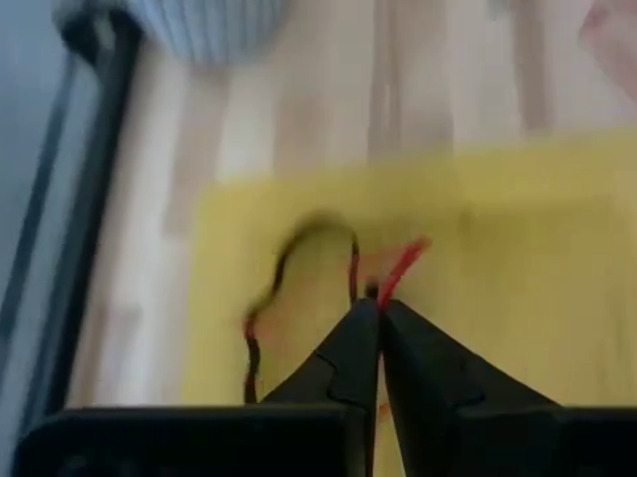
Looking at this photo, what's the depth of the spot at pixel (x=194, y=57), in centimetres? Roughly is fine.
Depth: 37 cm.
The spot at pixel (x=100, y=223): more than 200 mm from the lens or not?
yes
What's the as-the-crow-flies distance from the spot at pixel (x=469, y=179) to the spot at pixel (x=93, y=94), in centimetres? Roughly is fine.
Roughly 34 cm in a straight line.
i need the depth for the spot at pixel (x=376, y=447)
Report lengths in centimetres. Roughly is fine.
24 cm or so.
